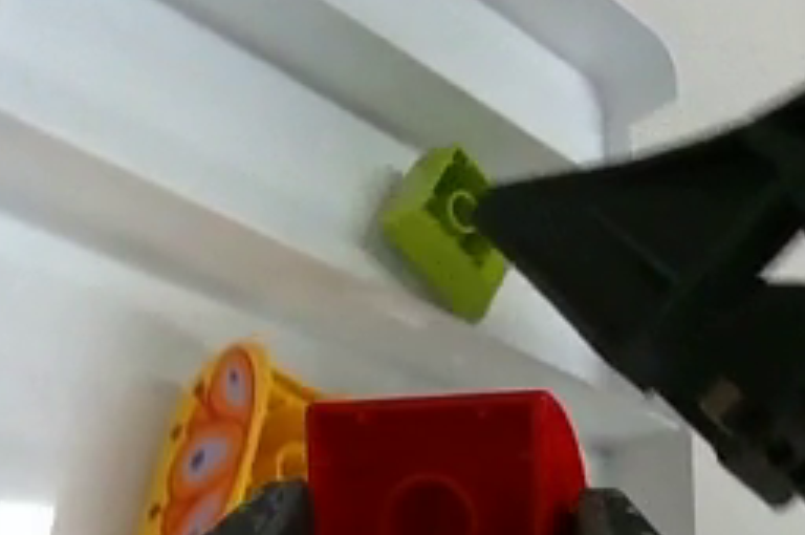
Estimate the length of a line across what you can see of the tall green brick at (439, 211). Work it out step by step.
Physical size ≈ 4.4 cm
Edges: (407, 173), (498, 281)
Size in the image = √((498 - 407)² + (281 - 173)²) = 141 px
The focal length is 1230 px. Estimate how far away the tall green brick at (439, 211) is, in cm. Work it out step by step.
Distance = focal length × physical size / size in the image = 1230 × 4.4 / 141 = 38.4 cm
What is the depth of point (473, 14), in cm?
44.9
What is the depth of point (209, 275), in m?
0.325
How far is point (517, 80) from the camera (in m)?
0.461
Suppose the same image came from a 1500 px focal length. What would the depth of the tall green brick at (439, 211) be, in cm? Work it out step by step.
Distance = focal length × physical size / size in the image = 1500 × 4.4 / 141 = 46.8 cm
